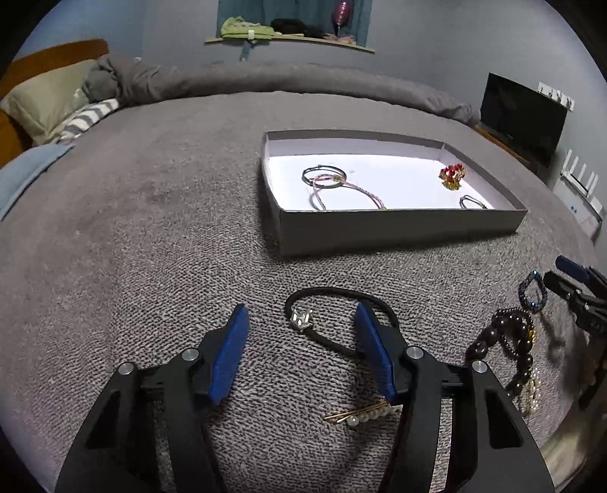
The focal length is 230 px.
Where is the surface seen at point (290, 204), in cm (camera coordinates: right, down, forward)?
(-1.2, -4.0, 20.2)

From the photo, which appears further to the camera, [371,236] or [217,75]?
[217,75]

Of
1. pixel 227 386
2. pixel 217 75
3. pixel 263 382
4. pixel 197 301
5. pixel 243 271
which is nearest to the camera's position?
pixel 227 386

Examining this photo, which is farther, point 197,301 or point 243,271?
point 243,271

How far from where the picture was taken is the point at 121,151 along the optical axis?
0.305 meters

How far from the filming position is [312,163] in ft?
0.889

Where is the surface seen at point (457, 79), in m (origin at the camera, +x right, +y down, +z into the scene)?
(1.410, -1.564, 1.347)

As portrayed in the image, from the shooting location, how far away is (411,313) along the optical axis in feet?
0.413

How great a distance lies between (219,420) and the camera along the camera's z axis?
8.3 cm

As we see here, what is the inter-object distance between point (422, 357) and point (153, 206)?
0.798ft

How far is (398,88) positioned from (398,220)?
883mm

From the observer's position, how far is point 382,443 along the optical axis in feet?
0.278

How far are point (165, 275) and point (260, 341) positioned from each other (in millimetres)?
75

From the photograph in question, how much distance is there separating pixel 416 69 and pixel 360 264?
278.4cm

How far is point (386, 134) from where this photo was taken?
0.291 meters

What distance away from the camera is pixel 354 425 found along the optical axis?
89 millimetres

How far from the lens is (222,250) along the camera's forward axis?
0.156 metres
